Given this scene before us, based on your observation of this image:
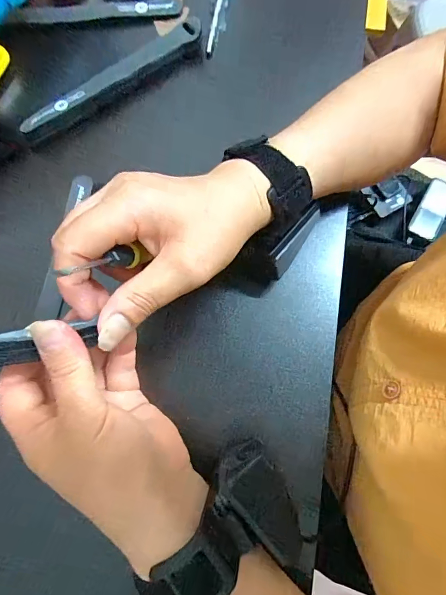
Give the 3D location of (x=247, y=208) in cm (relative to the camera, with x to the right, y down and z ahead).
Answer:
(1.5, -5.6, 22.9)

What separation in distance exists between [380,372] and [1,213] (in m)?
0.37

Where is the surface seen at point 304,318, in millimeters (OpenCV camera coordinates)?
(81, 21, 361)

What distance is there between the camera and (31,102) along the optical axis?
0.37 m

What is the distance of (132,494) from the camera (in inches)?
7.09

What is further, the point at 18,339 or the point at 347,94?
the point at 347,94

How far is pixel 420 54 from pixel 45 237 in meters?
0.38

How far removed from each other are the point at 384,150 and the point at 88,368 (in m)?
0.27

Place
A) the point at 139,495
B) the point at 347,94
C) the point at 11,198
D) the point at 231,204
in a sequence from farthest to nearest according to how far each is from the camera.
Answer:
the point at 11,198
the point at 347,94
the point at 231,204
the point at 139,495

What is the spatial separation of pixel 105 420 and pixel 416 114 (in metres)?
0.31

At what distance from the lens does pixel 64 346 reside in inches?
7.53

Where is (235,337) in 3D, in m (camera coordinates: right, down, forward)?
(0.012, 0.040, 0.354)

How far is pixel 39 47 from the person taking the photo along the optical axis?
1.227 ft

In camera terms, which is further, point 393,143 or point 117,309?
point 393,143

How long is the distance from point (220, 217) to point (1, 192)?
255mm

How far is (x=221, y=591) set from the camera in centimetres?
18.2

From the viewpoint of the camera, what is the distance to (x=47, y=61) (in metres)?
0.38

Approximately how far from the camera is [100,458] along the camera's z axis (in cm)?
18.0

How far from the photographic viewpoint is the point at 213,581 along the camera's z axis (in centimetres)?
18.1

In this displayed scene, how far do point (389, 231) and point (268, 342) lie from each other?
1.533ft

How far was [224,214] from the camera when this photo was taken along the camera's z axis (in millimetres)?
222

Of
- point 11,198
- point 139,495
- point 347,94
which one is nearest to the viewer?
point 139,495

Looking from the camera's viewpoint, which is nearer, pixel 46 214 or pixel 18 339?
pixel 18 339
